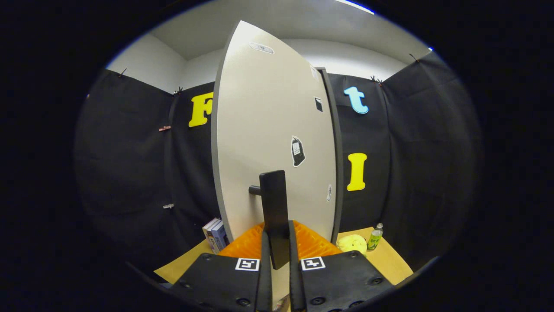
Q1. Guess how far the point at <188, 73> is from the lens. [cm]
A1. Estimated at 88 cm.

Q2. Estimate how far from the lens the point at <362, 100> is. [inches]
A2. 32 in from the camera.

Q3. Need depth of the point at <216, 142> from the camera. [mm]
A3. Somewhere near 118 mm.

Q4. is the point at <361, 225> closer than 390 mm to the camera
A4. No

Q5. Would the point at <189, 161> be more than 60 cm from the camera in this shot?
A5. Yes

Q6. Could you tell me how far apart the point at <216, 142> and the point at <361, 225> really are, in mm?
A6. Estimated: 1175 mm.

